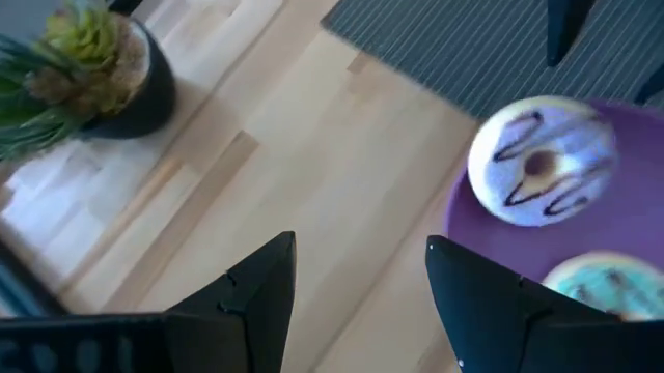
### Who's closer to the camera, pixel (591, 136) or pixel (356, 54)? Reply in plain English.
Pixel (591, 136) is nearer the lens.

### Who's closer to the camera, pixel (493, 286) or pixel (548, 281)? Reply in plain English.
Pixel (493, 286) is nearer the lens.

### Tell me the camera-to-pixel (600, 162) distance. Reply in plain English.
I'd estimate 8.1 in.

